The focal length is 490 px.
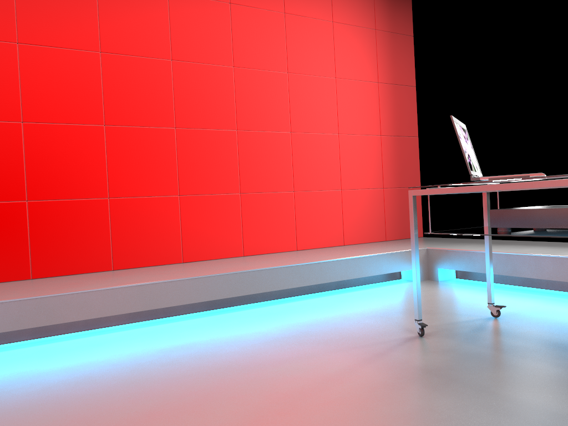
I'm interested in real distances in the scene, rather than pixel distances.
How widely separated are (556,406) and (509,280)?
7.03 ft

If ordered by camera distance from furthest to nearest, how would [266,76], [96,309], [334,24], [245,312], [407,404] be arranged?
[334,24], [266,76], [245,312], [96,309], [407,404]

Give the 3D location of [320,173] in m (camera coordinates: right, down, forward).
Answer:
(0.32, -0.35, 4.29)

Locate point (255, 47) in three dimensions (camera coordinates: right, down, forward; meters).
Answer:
(-0.23, -1.34, 3.98)

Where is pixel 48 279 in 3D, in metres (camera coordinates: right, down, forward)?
(-1.49, 0.42, 3.10)

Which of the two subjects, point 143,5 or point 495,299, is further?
point 143,5

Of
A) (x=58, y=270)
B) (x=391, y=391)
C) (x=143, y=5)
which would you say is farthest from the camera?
(x=143, y=5)

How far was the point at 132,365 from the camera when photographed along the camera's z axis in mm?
2056

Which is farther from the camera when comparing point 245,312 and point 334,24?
point 334,24

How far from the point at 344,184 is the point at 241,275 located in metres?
1.75

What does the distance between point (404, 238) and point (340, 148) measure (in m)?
1.12

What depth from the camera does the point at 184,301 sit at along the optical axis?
9.24ft

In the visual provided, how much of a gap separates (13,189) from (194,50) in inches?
63.6

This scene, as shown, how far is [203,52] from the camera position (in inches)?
148

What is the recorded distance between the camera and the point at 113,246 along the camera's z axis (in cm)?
339

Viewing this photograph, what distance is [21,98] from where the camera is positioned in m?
3.12

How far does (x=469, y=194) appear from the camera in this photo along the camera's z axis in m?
4.41

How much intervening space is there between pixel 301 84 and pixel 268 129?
0.52 meters

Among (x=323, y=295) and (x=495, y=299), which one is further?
(x=323, y=295)

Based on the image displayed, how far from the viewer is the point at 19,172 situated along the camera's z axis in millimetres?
3106

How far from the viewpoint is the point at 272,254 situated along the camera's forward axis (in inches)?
156

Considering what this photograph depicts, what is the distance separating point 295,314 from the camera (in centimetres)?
287

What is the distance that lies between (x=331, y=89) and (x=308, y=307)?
216cm
